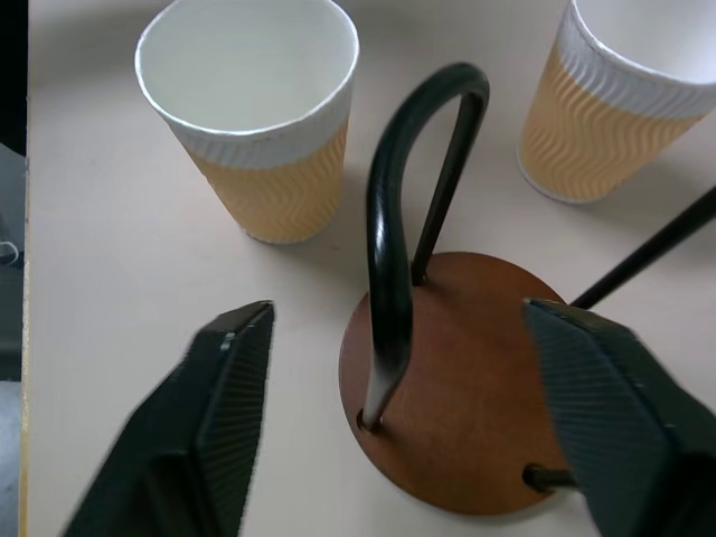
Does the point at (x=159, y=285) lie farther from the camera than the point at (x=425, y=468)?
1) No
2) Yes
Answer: 2)
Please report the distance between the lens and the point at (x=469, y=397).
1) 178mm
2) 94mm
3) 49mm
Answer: 1)
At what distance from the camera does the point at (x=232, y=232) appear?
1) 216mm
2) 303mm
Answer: 1)
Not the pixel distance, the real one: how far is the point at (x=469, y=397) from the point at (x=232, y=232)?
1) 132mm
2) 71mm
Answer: 1)
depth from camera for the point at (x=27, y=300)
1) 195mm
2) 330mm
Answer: 1)
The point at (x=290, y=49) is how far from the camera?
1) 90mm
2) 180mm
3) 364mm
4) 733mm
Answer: 2)
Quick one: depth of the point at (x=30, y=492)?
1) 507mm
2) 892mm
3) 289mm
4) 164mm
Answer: 4)
